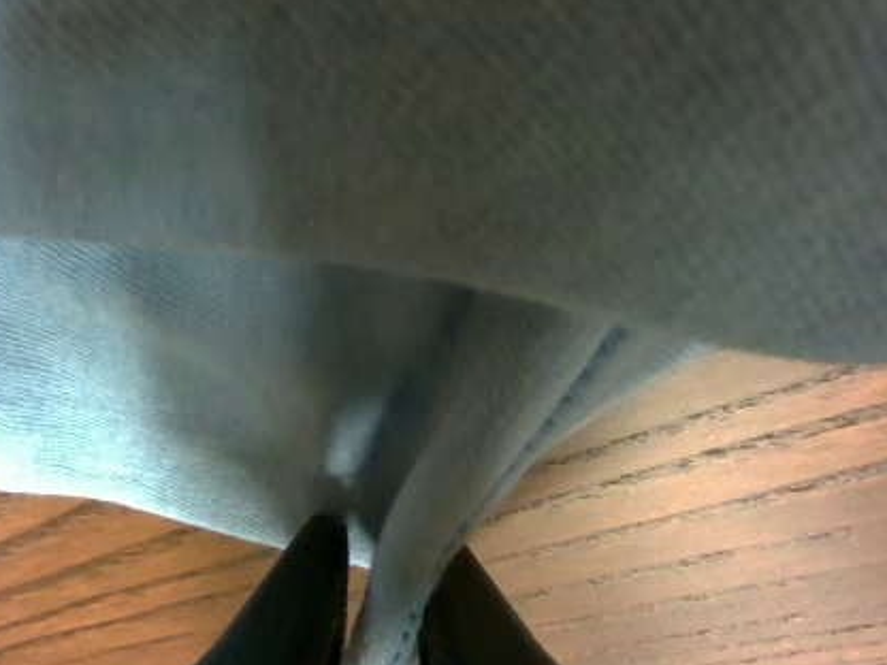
Taken left-right from the claw, the grey garment @ (x=327, y=184) is located 0.3 centimeters left.
By my estimate, the grey garment @ (x=327, y=184) is 4.6 centimeters from the camera.
